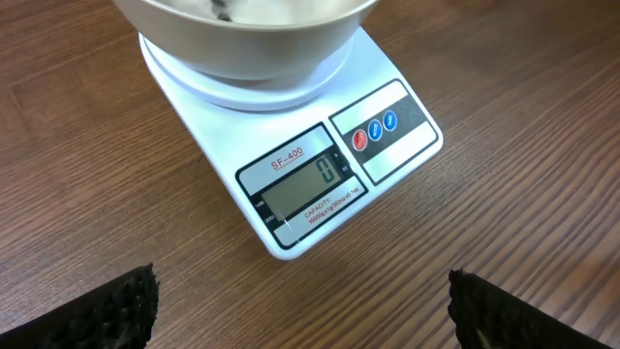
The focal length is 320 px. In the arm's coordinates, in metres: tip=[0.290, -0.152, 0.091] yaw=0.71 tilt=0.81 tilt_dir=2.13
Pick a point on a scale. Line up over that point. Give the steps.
Scale: pixel (313, 139)
Where the gripper would land: (280, 287)
Offset right in the image ~ 0.016 m
Offset up in the image ~ 0.091 m
Image right, in the arm's axes = (cos(yaw), sin(yaw)) = (cos(0.71), sin(0.71)) = (0.758, 0.652)
Image up, in the arm's axes = (-sin(yaw), cos(yaw)) = (-0.652, 0.758)
Move = offset right * image right + offset up * image up = 0.016 * (0.758, 0.652) + 0.091 * (-0.652, 0.758) = (-0.047, 0.079) m
Target = tip + move = (0.290, -0.152) + (-0.047, 0.079) = (0.243, -0.073) m
Distance to move = sqrt((-0.047)**2 + 0.079**2) = 0.092 m
Lined up before moving (within 0.02 m)? 0.092 >= 0.02, so no
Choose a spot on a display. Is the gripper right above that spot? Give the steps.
Display: pixel (315, 178)
Where the gripper would land: (280, 287)
Offset right in the image ~ 0.018 m
Offset up in the image ~ 0.065 m
Image right, in the arm's axes = (cos(yaw), sin(yaw)) = (cos(0.71), sin(0.71)) = (0.758, 0.652)
Image up, in the arm's axes = (-sin(yaw), cos(yaw)) = (-0.652, 0.758)
Move = offset right * image right + offset up * image up = 0.018 * (0.758, 0.652) + 0.065 * (-0.652, 0.758) = (-0.029, 0.061) m
Target = tip + move = (0.290, -0.152) + (-0.029, 0.061) = (0.261, -0.091) m
Distance to move = sqrt((-0.029)**2 + 0.061**2) = 0.068 m
Lined up (within 0.02 m)? 0.068 >= 0.02, so no
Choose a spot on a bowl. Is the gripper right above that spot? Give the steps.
Bowl: pixel (239, 51)
Where the gripper would land: (280, 287)
Offset right in the image ~ -0.029 m
Offset up in the image ~ 0.097 m
Image right, in the arm's axes = (cos(yaw), sin(yaw)) = (cos(0.71), sin(0.71)) = (0.758, 0.652)
Image up, in the arm's axes = (-sin(yaw), cos(yaw)) = (-0.652, 0.758)
Move = offset right * image right + offset up * image up = -0.029 * (0.758, 0.652) + 0.097 * (-0.652, 0.758) = (-0.085, 0.055) m
Target = tip + move = (0.290, -0.152) + (-0.085, 0.055) = (0.205, -0.097) m
Distance to move = sqrt((-0.085)**2 + 0.055**2) = 0.101 m
Lined up (within 0.02 m)? 0.101 >= 0.02, so no
